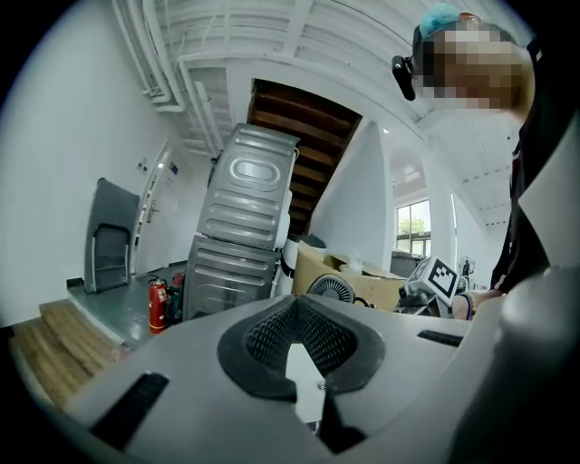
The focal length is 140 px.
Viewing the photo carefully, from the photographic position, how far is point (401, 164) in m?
1.891

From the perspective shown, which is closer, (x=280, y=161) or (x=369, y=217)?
(x=280, y=161)

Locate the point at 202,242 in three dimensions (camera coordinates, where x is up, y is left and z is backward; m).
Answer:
(-0.075, 0.507, -0.703)

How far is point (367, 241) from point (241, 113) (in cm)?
198.8

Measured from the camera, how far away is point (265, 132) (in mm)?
853

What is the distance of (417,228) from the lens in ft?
9.951

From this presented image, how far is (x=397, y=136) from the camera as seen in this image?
118.7 cm

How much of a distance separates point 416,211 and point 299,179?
3657mm

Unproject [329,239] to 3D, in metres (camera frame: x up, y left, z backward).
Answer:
(-0.141, -0.521, -1.830)

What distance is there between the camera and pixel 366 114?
1.079 meters

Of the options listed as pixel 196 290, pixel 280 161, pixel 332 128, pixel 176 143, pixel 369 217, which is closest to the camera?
pixel 196 290

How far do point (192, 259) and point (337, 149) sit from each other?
189.2 cm

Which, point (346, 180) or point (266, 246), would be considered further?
point (346, 180)

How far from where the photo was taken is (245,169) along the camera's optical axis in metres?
0.801

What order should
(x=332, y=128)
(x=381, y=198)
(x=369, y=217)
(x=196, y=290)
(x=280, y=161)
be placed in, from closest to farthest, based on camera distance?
(x=196, y=290) < (x=280, y=161) < (x=381, y=198) < (x=369, y=217) < (x=332, y=128)

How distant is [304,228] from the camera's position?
260.6cm

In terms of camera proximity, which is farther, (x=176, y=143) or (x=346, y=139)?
(x=176, y=143)

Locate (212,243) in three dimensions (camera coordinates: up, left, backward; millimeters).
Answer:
(-80, 448, -715)

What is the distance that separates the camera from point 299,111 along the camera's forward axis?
1.255 m

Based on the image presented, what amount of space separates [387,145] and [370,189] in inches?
21.75

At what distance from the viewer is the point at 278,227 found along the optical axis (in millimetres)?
834

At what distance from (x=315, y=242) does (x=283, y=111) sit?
61.92 inches

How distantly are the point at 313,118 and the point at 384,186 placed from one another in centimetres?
110.0
